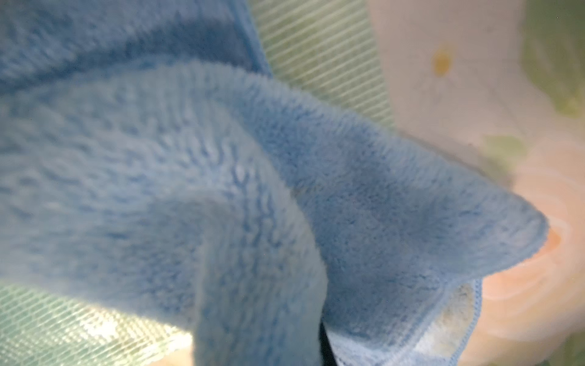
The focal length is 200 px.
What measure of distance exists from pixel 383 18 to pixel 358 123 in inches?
1.29

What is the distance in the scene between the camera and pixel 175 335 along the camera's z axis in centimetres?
10.1

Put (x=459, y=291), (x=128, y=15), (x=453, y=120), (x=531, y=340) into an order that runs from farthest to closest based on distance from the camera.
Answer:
(x=531, y=340), (x=459, y=291), (x=453, y=120), (x=128, y=15)

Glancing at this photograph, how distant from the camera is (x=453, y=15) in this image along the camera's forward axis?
0.07 m

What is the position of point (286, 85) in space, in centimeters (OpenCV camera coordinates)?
(-0.2, -3.4, 7.4)

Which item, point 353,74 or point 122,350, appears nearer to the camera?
point 353,74

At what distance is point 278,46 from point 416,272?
0.349 ft

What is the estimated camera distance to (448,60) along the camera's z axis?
7.6 centimetres

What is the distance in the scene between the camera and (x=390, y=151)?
0.274 ft

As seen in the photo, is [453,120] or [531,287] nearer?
[453,120]

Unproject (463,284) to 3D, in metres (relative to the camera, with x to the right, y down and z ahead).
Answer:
(0.085, 0.045, 0.101)

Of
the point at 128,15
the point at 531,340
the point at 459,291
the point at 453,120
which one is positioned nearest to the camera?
the point at 128,15

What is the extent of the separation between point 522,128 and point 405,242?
6.4 centimetres

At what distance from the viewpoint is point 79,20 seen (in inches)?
2.37

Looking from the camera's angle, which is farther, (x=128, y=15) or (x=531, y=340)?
(x=531, y=340)

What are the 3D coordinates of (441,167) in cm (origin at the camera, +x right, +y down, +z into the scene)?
(6.4, -0.7, 8.7)

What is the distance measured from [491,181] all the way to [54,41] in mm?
168

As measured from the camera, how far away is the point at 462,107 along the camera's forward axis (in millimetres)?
81

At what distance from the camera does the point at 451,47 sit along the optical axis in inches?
2.93

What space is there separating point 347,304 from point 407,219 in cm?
4.5

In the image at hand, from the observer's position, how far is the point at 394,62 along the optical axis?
0.07 metres

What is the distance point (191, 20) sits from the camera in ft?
0.22

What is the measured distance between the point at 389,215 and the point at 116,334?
0.449ft
